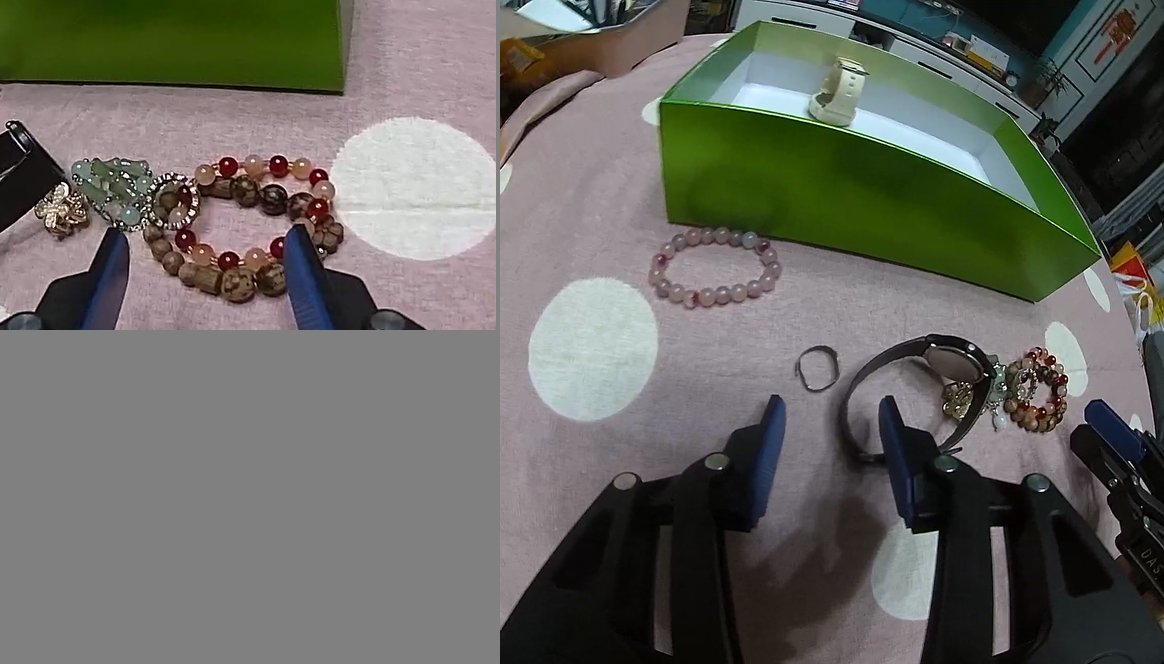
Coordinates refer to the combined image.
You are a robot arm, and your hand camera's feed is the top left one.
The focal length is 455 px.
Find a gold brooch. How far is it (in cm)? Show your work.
Location: (66, 212)
Endpoints: (48, 193), (79, 230)
Span in pixels = sqrt((79 - 48)**2 + (230 - 193)**2) = 48 px
True span ~ 2.1 cm
Depth = focal length * true span / span in pixels = 455 * 2.1 / 48 = 19.9 cm
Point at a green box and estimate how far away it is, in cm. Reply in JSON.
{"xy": [155, 6], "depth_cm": 19.9}
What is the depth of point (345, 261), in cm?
15.0
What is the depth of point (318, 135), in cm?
19.3
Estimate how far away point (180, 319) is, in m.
0.15
